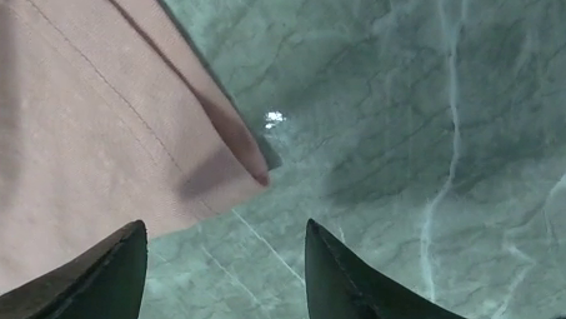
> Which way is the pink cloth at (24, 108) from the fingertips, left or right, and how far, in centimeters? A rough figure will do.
left by 7
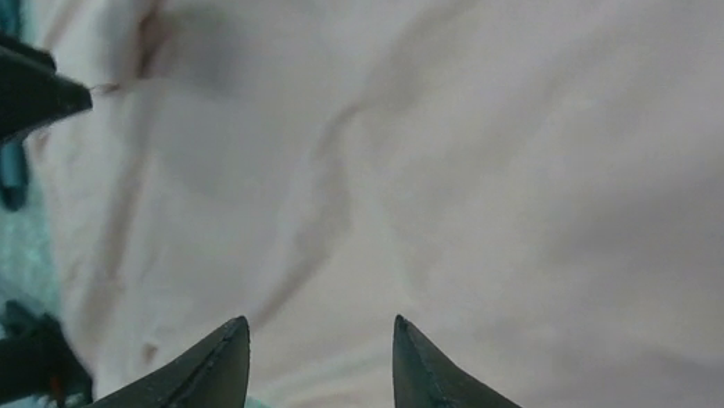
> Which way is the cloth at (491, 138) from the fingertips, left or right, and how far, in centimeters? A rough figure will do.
right by 7
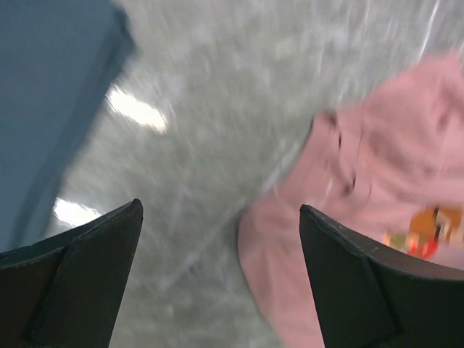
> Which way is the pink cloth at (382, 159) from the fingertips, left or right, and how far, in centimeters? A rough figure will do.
right by 17
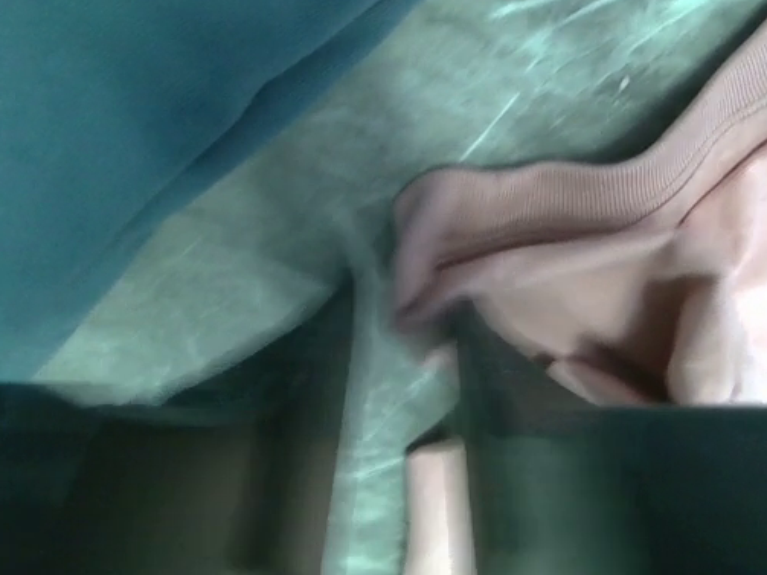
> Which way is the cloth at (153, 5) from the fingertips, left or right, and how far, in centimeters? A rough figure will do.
left by 3
